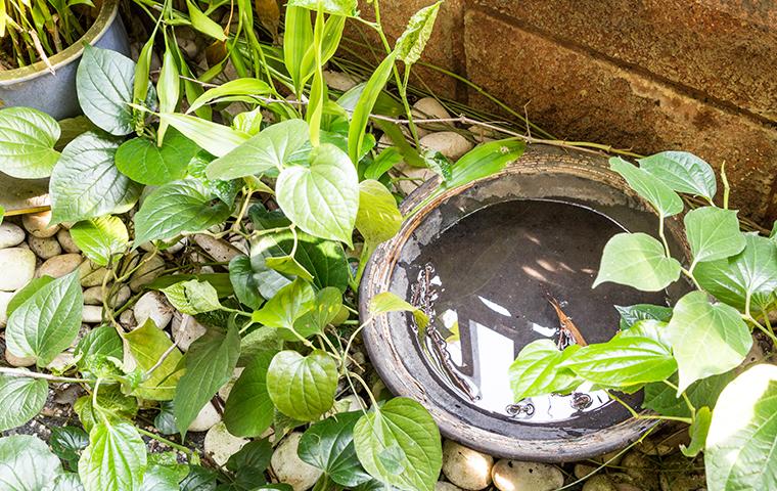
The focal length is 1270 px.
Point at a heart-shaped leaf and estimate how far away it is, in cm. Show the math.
Position in the image: (321, 194)
Edges: (313, 149), (332, 239)
Size in the image = √((332 − 313)² + (239 − 149)²) = 92 px
Real size ≈ 10.1 cm
Distance from the camera = focal length × real size ÷ size in the image = 1270 × 10.1 ÷ 92 = 139.4 cm
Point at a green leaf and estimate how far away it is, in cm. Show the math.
Position in the image: (623, 362)
Edges: (559, 364), (674, 360)
Size in the image = √((674 − 559)² + (364 − 360)²) = 115 px
Real size ≈ 12.3 cm
Distance from the camera = focal length × real size ÷ size in the image = 1270 × 12.3 ÷ 115 = 135.8 cm
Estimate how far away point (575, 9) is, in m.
1.763
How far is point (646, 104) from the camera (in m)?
1.812
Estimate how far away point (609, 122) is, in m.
1.874
